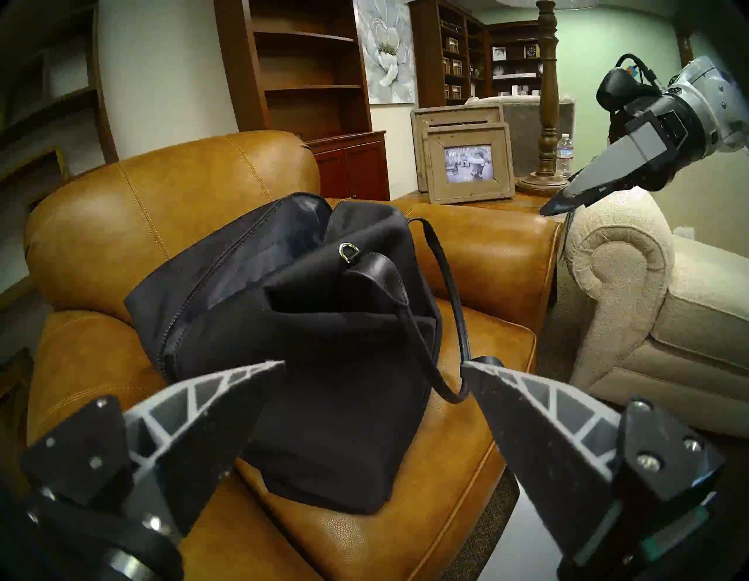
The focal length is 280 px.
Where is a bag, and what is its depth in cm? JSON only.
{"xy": [308, 285], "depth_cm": 24.1}
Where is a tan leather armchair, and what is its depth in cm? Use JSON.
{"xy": [97, 237], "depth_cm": 47.8}
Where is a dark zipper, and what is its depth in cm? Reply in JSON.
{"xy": [219, 263], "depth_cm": 29.1}
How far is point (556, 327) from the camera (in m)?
1.16
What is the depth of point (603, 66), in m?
2.52
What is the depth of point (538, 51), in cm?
313.5
